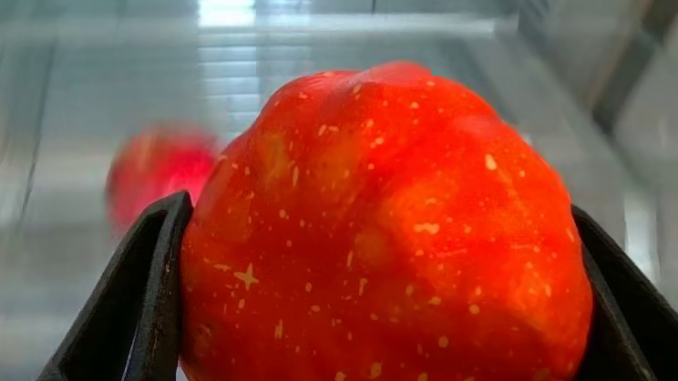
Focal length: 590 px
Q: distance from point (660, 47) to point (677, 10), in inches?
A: 0.9 inches.
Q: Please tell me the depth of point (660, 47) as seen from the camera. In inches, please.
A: 14.6 inches.
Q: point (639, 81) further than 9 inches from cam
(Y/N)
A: Y.
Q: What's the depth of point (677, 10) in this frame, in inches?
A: 14.1 inches.
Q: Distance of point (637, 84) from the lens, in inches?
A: 15.3 inches.
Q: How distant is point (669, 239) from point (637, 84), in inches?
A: 4.0 inches.
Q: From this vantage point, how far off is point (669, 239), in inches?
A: 14.6 inches.
